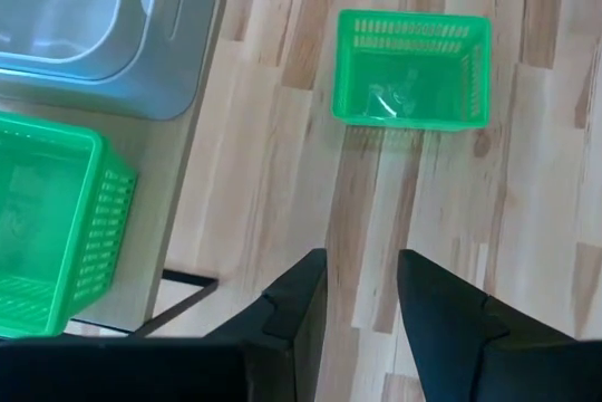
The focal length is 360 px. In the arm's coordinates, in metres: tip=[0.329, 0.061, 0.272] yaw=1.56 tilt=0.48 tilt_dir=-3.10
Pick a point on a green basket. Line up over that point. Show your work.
Green basket: at (55, 178)
Going straight down, the gripper lands at: (354, 256)
Offset right in the image ≈ -0.213 m
Offset up in the image ≈ 0.057 m
Image right, in the arm's axes = (cos(yaw), sin(yaw)) = (cos(1.56), sin(1.56)) = (0.011, 1.000)
Image up, in the arm's axes = (-sin(yaw), cos(yaw)) = (-1.000, 0.011)
Move = offset right · image right + offset up · image up = -0.213 · (0.011, 1.000) + 0.057 · (-1.000, 0.011) = (-0.059, -0.212) m
New position = tip + move = (0.329, 0.061) + (-0.059, -0.212) = (0.270, -0.151) m
Length of the move = √((-0.059)² + (-0.212)²) = 0.220 m
Lined up already (within 0.02 m)? 0.220 ≥ 0.02, so no
